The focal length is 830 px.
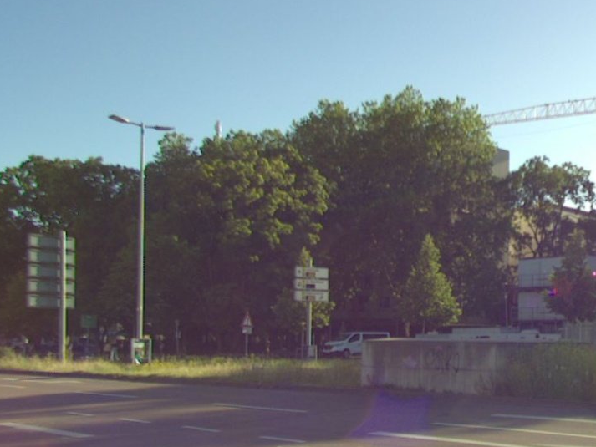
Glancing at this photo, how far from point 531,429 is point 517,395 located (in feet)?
12.4

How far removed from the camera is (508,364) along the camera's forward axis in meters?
16.0

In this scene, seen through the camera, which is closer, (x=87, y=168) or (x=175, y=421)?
(x=175, y=421)

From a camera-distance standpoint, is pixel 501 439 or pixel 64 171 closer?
pixel 501 439

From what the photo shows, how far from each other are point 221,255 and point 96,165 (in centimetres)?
2375

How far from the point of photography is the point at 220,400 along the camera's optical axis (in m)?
18.5

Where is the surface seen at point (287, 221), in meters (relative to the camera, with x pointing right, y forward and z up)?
(-0.64, 71.31, 0.09)

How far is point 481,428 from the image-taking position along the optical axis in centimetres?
1181

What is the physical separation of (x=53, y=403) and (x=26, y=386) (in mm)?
7741

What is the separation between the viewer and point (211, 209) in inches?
2488

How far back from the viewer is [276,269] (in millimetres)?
65867

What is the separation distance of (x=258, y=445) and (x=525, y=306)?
6352 centimetres

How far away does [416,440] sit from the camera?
10734 millimetres

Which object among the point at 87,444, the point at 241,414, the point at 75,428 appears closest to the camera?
the point at 87,444

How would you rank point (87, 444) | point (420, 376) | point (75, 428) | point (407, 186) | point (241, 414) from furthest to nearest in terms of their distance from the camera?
1. point (407, 186)
2. point (420, 376)
3. point (241, 414)
4. point (75, 428)
5. point (87, 444)

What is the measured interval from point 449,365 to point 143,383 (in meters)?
11.8

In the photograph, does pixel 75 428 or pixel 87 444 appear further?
pixel 75 428

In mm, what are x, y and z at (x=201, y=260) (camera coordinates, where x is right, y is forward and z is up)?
(-7884, 73729, -3154)

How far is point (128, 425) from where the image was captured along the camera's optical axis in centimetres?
1416

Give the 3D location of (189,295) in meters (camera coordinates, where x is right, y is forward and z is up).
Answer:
(-7.69, 63.66, -5.22)

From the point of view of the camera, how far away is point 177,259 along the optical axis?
210ft

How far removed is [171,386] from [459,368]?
10220 millimetres

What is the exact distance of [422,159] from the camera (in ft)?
259
